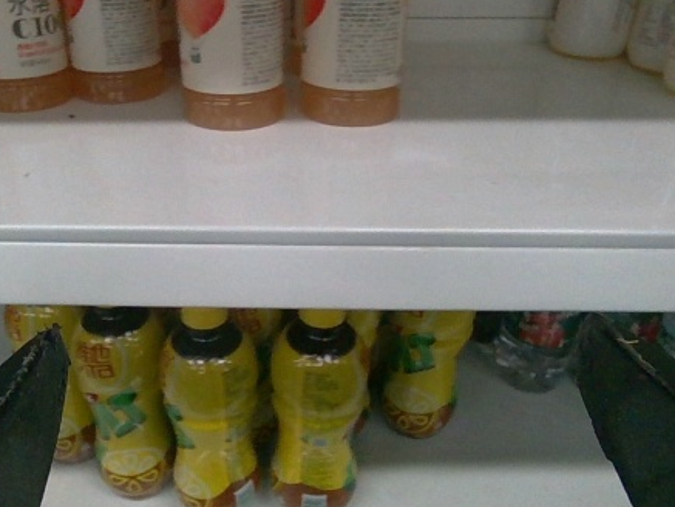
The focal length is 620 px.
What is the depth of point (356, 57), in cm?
35.9
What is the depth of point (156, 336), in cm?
42.9
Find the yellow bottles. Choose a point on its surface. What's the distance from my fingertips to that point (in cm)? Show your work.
Where the fingertips would meet: pixel (315, 355), depth ≈ 10.0 cm
Yellow bottles: pixel (212, 425), depth ≈ 41.3 cm
Forward = object depth - fingertip depth = 41.3 - 10.0 = 31.3 cm
Right of the fingertips ≈ -4.1 cm
Down from the fingertips ≈ 11.8 cm
Total distance = √(forward² + right² + down²) = √(31.3² + (-4.1)² + 11.8²) = 33.7 cm
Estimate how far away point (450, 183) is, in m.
0.316
